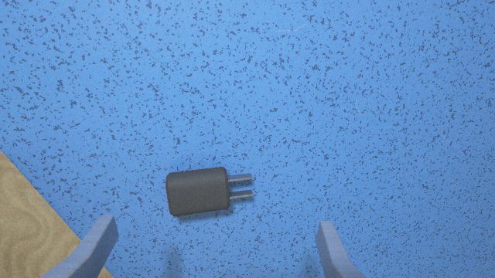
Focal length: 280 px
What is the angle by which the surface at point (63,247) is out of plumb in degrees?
roughly 0°
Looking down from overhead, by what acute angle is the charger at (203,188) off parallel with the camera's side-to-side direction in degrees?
roughly 3°
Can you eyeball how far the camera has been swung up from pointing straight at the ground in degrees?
roughly 20°
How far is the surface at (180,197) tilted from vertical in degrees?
roughly 90°
